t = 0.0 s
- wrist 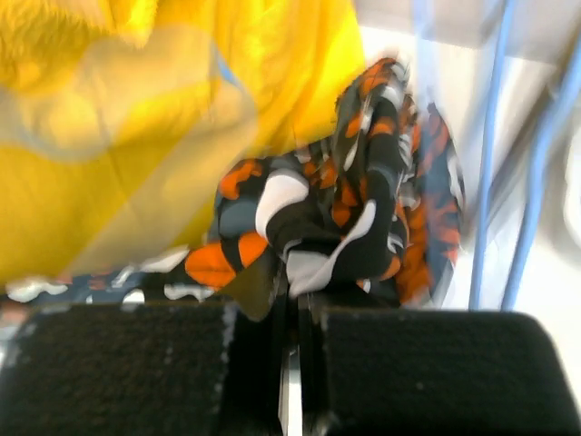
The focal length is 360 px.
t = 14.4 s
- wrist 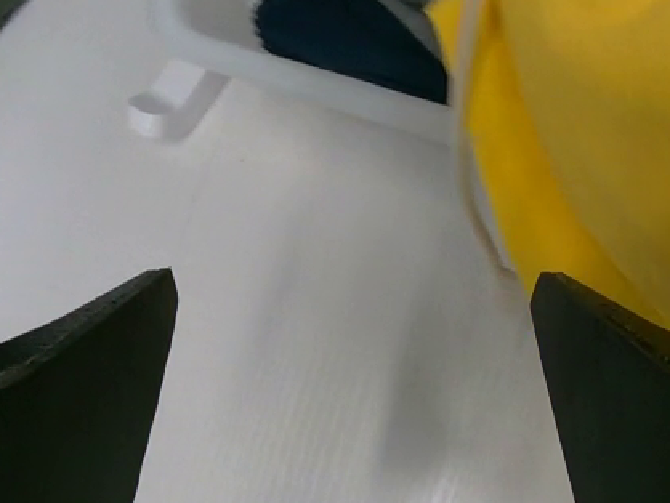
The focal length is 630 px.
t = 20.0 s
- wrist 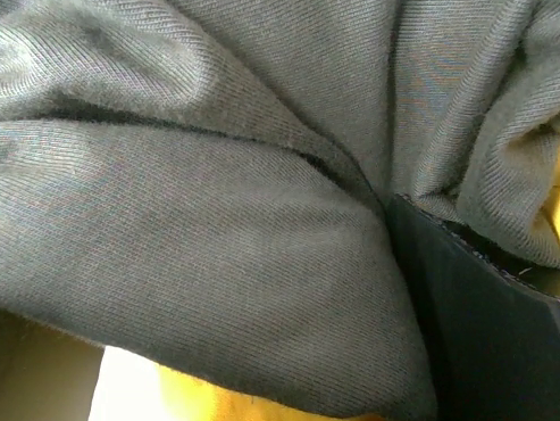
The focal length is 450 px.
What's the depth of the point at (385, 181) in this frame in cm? 11.3 cm
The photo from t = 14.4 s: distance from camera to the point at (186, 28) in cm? 26.6 cm
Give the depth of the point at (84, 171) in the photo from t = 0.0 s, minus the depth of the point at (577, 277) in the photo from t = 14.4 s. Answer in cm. 9.1 cm
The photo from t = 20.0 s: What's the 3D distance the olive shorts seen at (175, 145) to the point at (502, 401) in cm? 7.4 cm
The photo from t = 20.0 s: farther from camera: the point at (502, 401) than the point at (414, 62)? no
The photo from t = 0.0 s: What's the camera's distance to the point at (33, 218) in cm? 25.3 cm
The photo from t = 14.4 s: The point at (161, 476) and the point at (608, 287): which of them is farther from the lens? the point at (161, 476)
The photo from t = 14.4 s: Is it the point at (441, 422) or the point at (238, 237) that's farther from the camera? the point at (238, 237)
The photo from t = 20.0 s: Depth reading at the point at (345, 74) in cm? 9.7 cm
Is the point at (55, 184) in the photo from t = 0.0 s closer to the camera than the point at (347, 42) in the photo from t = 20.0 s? no
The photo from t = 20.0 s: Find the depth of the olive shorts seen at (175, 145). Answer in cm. 8.4 cm
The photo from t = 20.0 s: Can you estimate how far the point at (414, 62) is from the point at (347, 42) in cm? 1.7 cm
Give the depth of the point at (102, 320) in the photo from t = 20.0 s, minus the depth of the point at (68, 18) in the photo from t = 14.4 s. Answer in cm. -37.6 cm
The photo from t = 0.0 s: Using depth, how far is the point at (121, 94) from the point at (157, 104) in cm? 2.7 cm
